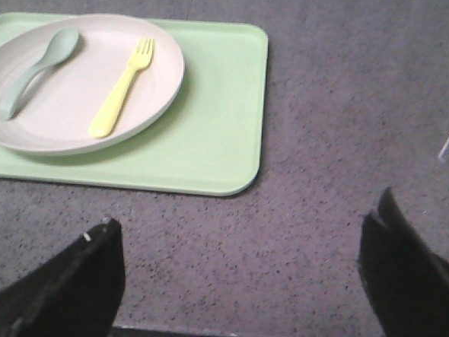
If the gripper pulled the pale green spoon at (62, 43) sideways toward itself, which way would the pale green spoon at (62, 43) slide, right or left, from the camera's view? Right
Was the camera aimed too far right to have the pale green spoon at (62, 43) centred? Yes
